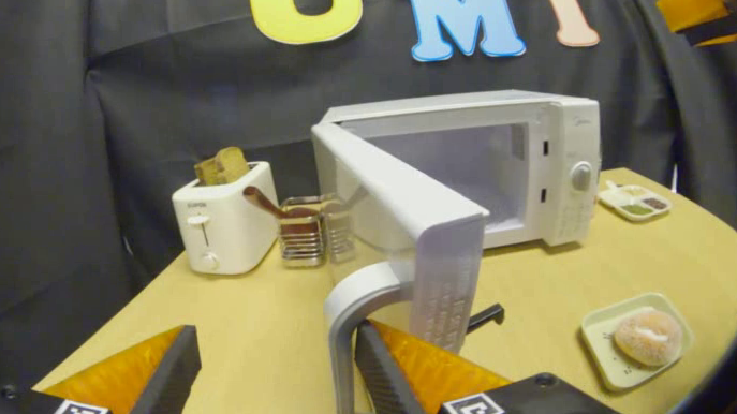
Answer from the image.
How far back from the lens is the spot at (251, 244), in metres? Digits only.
0.543
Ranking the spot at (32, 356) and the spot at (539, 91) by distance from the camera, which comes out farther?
spot at (539, 91)
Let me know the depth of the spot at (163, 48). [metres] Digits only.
0.691
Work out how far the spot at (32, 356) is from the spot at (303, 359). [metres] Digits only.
0.720
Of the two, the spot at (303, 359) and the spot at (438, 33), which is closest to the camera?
spot at (303, 359)
